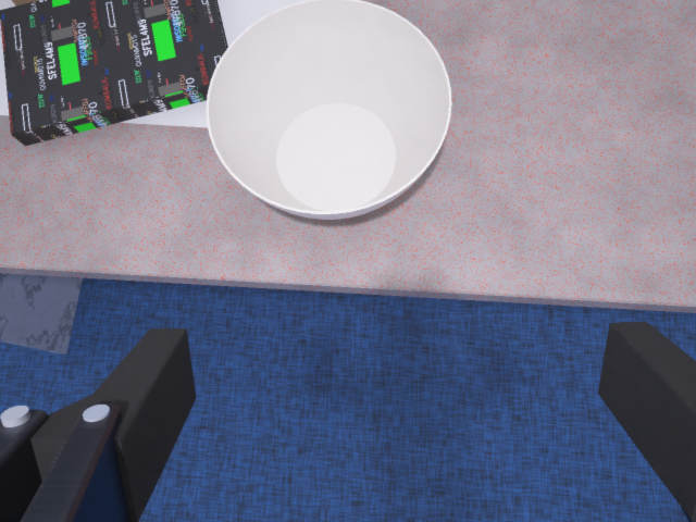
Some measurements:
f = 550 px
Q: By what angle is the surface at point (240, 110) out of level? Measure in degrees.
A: 68
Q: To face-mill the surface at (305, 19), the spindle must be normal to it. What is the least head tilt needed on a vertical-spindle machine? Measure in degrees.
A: 76
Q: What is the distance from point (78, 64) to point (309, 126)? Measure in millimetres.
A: 253
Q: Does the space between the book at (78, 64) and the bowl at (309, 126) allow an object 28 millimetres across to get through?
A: Yes
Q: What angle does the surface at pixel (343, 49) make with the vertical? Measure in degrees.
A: 23
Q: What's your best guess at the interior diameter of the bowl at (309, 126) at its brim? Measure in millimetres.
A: 203
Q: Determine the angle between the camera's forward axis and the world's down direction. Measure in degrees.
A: 16
